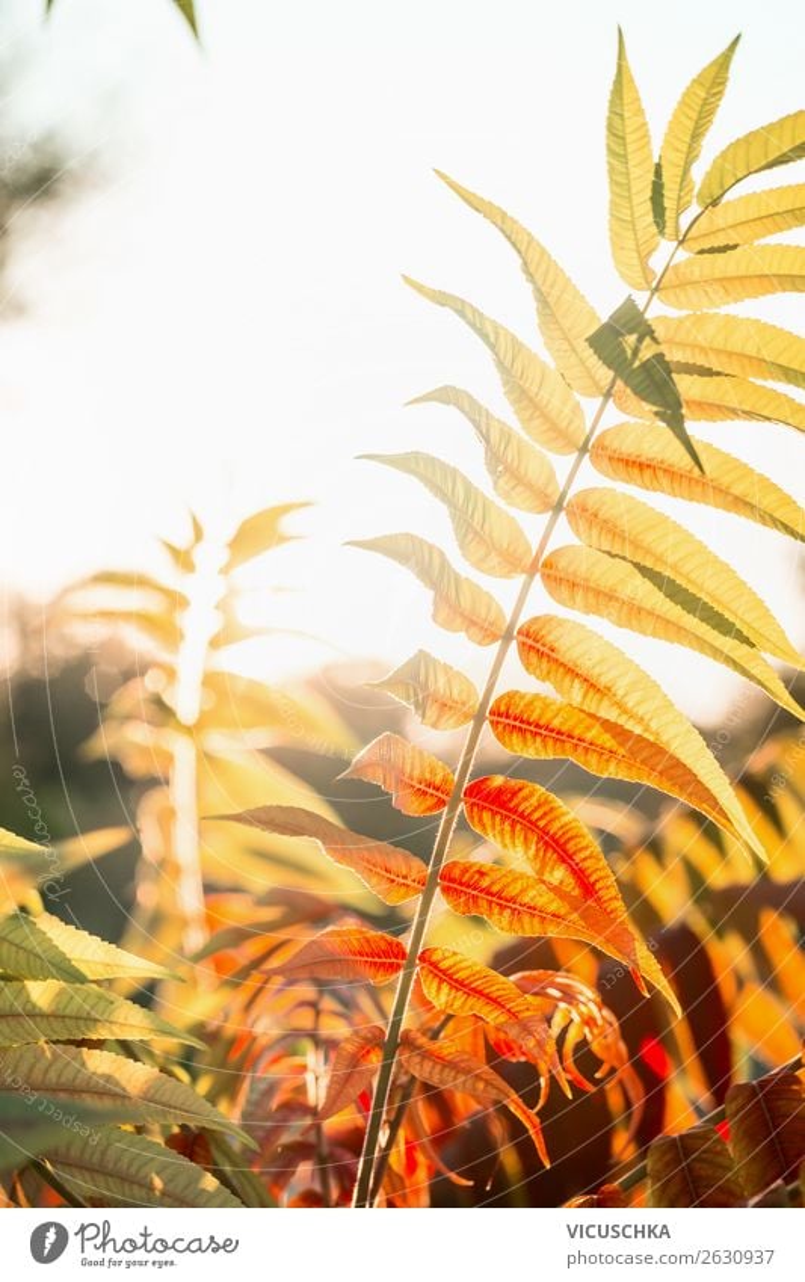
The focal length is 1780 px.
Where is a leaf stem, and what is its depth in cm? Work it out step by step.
Location: (458, 790)
Edge pixels: (360, 1205), (692, 224)
Span in pixels = sqrt((692 - 360)^2 + (1205 - 224)^2) = 1036 px
True span: about 38.2 cm
Distance from the camera = focal length * true span / span in pixels = 1780 * 38.2 / 1036 = 65.6 cm
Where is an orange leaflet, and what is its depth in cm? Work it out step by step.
Location: (595, 748)
Edge pixels: (493, 705), (728, 817)
Span in pixels = sqrt((728 - 493)^2 + (817 - 705)^2) = 260 px
True span: about 9.3 cm
Distance from the camera = focal length * true span / span in pixels = 1780 * 9.3 / 260 = 63.7 cm
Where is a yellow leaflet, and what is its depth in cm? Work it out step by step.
Location: (629, 180)
Edge pixels: (619, 32), (638, 289)
Span in pixels = sqrt((638 - 619)^2 + (289 - 32)^2) = 258 px
True span: about 9.5 cm
Distance from the camera = focal length * true span / span in pixels = 1780 * 9.5 / 258 = 65.5 cm
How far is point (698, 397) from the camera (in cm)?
64.1
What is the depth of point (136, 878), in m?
0.79
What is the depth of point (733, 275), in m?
0.66
